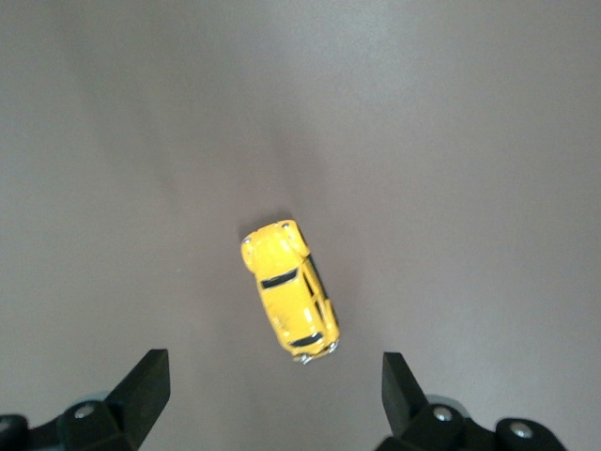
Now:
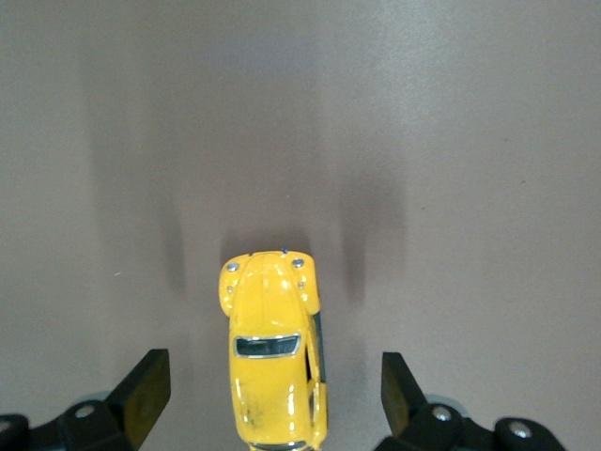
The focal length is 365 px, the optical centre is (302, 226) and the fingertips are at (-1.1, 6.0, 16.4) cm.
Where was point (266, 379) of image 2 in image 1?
[284, 298]
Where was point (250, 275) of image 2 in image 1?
[259, 243]
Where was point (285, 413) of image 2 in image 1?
[303, 317]
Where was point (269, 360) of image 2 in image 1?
[283, 287]
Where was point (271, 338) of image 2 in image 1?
[281, 275]
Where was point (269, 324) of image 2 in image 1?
[278, 267]
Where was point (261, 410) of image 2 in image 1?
[287, 316]
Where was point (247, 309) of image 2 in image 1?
[262, 263]
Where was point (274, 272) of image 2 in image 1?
[273, 236]
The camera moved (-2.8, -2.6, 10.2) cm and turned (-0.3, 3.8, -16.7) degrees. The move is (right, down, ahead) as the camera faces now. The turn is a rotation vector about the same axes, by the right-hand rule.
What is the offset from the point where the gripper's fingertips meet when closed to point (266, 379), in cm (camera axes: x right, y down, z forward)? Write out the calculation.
In image 1: (284, 298)
Lens distortion: small
Without the rotation = (284, 298) rotated by (0.3, -3.8, 16.7) degrees = (240, 285)
Disparity in y = 285 − 379 = -94 px
Pixels from centre = 285 − 226 = 59 px
Depth = (focal length × move down − pixels from centre × move ahead) / disparity = (365 × (-2.6) − 59 × 10.2) / (-94) = (-949 − 601.8) / (-94) = -1550.8 / (-94) = 16.5 cm
Right of the camera = (x − centre x) × depth / focal length = (266 − 302) × 16.5 / 365 = -1.6 cm
Down from the camera = (y − centre y) × depth / focal length = (379 − 226) × 16.5 / 365 = 6.9 cm
From the fingertips = (right, down, depth) − fingertips = (-1.6, 6.9, 16.5) − (-1.1, 6.0, 16.4) = (-0.5, 0.9, 0.1) cm
Between the fingers? yes
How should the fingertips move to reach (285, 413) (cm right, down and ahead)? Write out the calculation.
In image 1: (303, 317)
Lens distortion: small
Without the rotation = (303, 317) rotated by (0.3, -3.8, 16.7) degrees = (253, 308)
Disparity in y = 308 − 413 = -105 px
Pixels from centre = 308 − 226 = 82 px
Depth = (focal length × move down − pixels from centre × move ahead) / disparity = (365 × (-2.6) − 82 × 10.2) / (-105) = (-949 − 836.4) / (-105) = -1785.4 / (-105) = 17.0 cm
Right of the camera = (x − centre x) × depth / focal length = (285 − 302) × 17.0 / 365 = -0.8 cm
Down from the camera = (y − centre y) × depth / focal length = (413 − 226) × 17.0 / 365 = 8.7 cm
From the fingertips = (right, down, depth) − fingertips = (-0.8, 8.7, 17.0) − (-1.1, 6.0, 16.4) = (0.3, 2.7, 0.6) cm
Between the fingers? no
